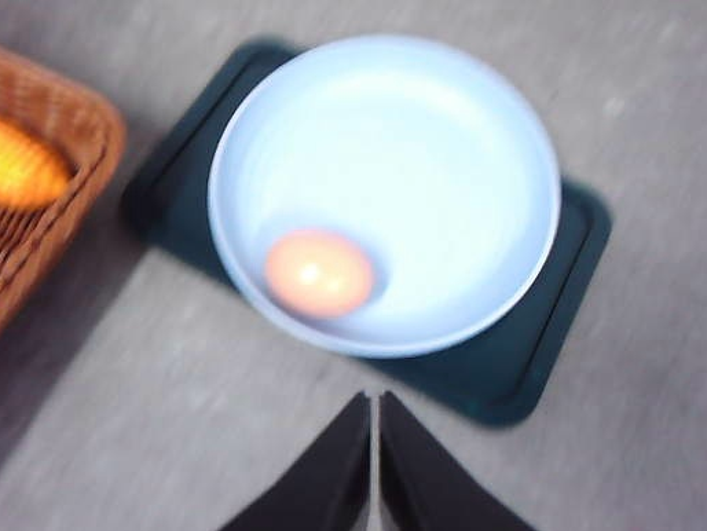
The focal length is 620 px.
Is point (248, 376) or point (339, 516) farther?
point (248, 376)

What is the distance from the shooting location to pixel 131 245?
369mm

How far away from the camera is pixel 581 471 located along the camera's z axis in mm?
328

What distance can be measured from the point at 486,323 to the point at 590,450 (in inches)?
3.52

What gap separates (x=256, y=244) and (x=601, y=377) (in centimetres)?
21.0

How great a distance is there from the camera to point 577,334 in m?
0.36

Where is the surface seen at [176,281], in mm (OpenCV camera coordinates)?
(-102, 9, 362)

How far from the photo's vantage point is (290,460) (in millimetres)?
326

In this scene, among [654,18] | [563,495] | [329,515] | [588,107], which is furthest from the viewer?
[654,18]

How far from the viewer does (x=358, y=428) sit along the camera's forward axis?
10.4 centimetres

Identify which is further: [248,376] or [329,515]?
[248,376]

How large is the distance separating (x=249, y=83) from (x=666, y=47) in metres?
0.30

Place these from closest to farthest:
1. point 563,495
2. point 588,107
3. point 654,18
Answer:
1. point 563,495
2. point 588,107
3. point 654,18

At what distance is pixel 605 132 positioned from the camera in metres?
0.41

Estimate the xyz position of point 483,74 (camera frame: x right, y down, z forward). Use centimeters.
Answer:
(8.0, -11.8, 38.2)

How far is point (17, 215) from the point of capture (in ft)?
1.19

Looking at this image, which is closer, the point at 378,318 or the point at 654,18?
the point at 378,318

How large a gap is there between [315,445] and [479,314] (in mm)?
247

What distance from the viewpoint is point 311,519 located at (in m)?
0.08

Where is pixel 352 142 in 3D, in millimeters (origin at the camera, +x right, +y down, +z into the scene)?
(0, -78, 391)

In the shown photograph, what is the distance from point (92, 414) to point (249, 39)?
0.862 ft

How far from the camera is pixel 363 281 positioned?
328 millimetres

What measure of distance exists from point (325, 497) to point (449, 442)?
0.26 metres
